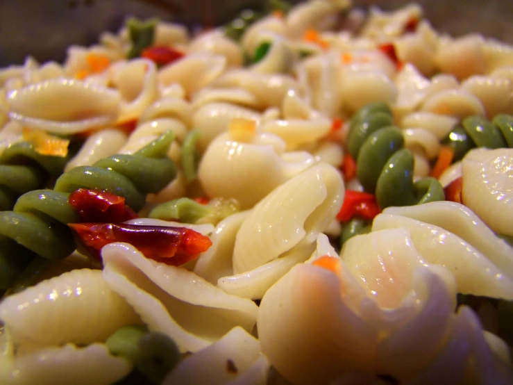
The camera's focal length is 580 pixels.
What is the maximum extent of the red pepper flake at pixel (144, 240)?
2.2 cm.
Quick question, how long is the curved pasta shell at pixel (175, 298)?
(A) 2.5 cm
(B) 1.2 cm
A
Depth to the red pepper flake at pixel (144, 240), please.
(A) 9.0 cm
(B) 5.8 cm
A
